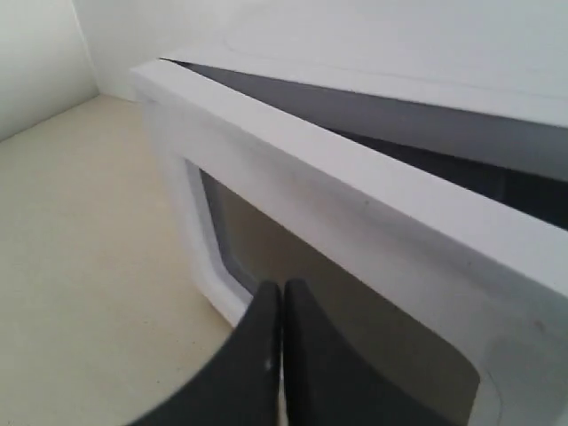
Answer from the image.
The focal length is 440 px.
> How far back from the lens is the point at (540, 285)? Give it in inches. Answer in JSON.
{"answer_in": 5.2}
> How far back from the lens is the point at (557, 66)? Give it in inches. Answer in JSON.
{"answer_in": 10.1}
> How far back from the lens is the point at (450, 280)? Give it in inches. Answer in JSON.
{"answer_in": 6.3}
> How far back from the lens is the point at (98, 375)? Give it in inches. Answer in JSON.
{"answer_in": 16.2}
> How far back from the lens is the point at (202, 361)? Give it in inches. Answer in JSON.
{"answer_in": 16.2}
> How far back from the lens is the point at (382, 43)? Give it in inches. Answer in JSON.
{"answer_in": 13.0}
